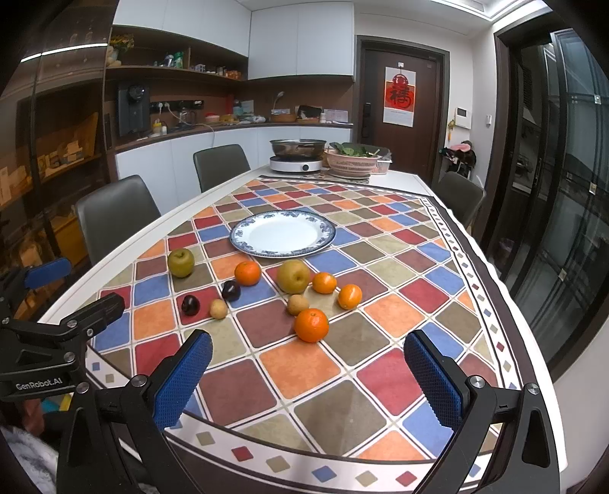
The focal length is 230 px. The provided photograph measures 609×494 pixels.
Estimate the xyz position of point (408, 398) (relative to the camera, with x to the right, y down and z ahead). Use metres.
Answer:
(0.104, 0.142, 0.197)

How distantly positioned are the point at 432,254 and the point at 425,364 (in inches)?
16.57

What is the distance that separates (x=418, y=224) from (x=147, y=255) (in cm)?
66.1

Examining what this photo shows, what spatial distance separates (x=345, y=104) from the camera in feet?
6.290

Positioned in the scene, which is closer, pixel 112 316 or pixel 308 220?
pixel 112 316

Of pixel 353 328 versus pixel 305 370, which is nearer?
pixel 305 370

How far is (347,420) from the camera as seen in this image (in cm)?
18.1

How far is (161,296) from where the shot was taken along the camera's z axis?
0.314 meters

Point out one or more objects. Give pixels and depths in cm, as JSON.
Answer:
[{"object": "empty blue-rimmed white plate", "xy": [282, 233], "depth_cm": 48.9}]

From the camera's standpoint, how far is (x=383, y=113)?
6.639 ft

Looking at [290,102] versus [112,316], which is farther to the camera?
[290,102]

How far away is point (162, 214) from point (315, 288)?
1173 millimetres

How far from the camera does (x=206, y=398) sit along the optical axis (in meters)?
0.192

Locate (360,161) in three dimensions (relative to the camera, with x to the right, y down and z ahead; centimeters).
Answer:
(20.9, -40.0, 86.0)

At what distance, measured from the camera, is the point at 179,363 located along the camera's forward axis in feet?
0.252

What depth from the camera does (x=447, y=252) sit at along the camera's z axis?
456 millimetres

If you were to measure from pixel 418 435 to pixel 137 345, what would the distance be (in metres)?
0.341

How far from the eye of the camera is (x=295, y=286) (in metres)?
0.315
